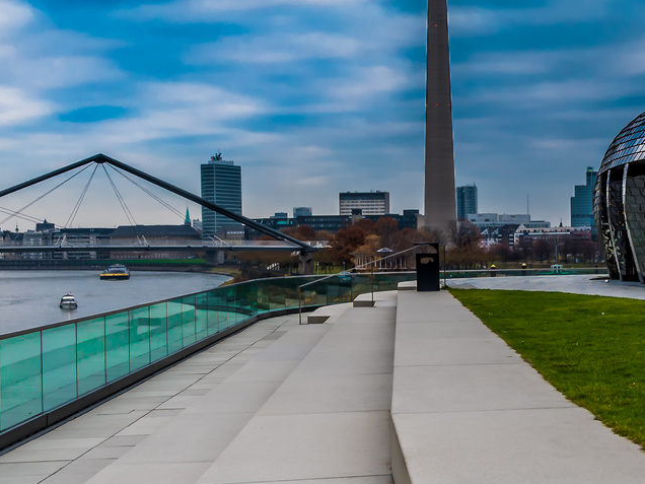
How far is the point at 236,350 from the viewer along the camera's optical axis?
2219 cm

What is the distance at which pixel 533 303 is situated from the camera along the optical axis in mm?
27097

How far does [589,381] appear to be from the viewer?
10.9 m

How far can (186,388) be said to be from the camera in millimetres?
16514

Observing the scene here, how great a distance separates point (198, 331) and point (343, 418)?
1140 centimetres

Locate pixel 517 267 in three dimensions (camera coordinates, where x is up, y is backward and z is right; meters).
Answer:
(-1.68, -61.01, 12.36)

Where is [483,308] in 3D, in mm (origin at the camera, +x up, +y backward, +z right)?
(-1740, -25066, 4164)

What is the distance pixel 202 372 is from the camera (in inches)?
727

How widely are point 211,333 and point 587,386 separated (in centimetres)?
1431

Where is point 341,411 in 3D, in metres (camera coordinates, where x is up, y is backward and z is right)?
(-1.95, -11.80, 0.29)

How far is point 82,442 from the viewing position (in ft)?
41.5

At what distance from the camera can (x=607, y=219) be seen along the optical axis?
148 ft

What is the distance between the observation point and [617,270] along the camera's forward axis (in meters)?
45.6

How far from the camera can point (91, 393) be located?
612 inches

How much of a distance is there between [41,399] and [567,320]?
10859 millimetres

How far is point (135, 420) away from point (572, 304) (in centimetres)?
1519
